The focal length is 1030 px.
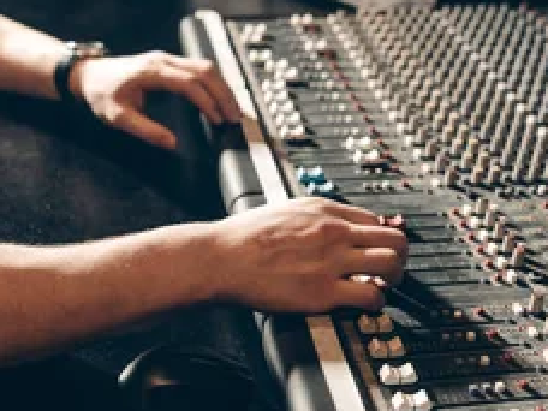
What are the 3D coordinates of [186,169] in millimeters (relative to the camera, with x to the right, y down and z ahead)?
(-99, -41, 1161)

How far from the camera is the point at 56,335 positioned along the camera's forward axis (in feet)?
2.49

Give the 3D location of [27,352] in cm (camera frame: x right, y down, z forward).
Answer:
(-18, 11, 75)

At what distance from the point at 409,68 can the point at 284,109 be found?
188 mm

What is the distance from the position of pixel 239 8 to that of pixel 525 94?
589 millimetres

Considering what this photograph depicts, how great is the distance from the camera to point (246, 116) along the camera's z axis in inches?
42.9

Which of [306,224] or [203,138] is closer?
[306,224]

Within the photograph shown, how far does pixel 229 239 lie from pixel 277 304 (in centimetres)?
7

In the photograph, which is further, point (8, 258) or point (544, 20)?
point (544, 20)

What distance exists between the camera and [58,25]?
147 cm

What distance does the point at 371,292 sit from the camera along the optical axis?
30.8 inches

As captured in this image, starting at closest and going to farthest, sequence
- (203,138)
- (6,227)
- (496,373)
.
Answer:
(496,373) → (6,227) → (203,138)

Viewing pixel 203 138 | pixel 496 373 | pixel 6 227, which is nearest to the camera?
pixel 496 373

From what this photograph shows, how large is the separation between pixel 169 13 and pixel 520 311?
922 millimetres

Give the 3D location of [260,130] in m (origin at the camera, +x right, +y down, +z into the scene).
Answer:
(-0.01, -0.08, 1.06)

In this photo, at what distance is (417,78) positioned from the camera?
46.3 inches

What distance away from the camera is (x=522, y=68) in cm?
122

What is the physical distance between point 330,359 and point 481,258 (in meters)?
0.20

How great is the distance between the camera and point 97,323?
2.52 ft

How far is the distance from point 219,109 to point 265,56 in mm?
163

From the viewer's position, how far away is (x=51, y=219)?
1007 mm

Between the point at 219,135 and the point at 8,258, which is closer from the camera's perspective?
the point at 8,258

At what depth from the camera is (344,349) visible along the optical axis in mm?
748
